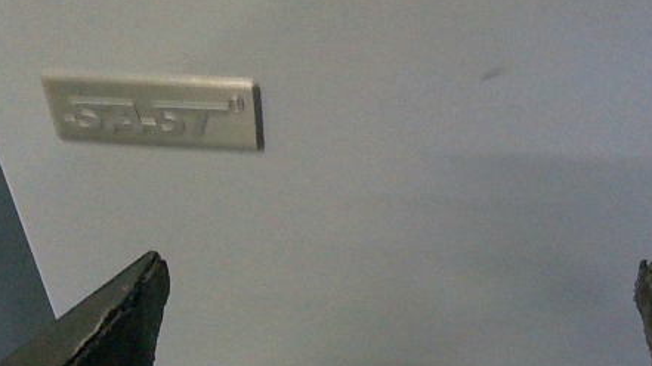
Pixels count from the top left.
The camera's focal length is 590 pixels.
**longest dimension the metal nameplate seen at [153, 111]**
8.2 centimeters.

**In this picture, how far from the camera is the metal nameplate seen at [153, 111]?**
21.5 centimeters.

